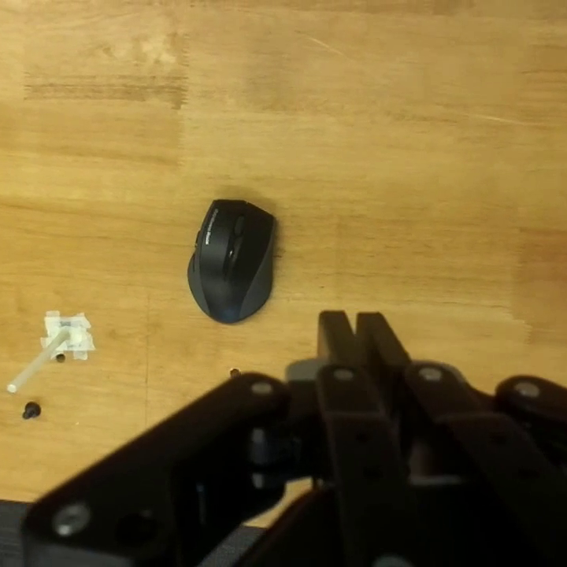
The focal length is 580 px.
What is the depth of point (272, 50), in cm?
44.9
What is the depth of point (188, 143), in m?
0.472
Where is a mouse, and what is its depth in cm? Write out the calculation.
Position in the image: (235, 237)
Opposite edges: (226, 323), (235, 200)
Size in the image = √((235 - 226)² + (323 - 200)²) = 123 px
Physical size ≈ 10.1 cm
Distance = focal length × physical size / size in the image = 580 × 10.1 / 123 = 47.6 cm
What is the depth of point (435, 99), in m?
0.445
